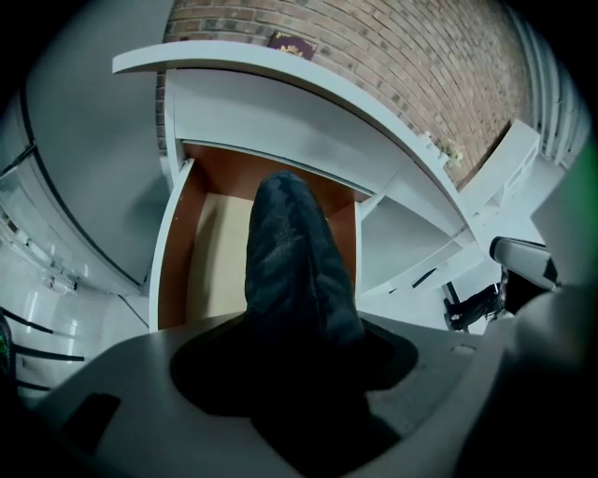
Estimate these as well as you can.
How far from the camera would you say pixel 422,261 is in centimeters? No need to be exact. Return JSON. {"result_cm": 53}
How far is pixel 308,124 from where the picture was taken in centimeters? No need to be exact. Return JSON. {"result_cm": 13}
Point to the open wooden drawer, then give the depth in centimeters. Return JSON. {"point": [210, 251], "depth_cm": 24}
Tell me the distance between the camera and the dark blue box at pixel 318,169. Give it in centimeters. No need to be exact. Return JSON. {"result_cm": null}
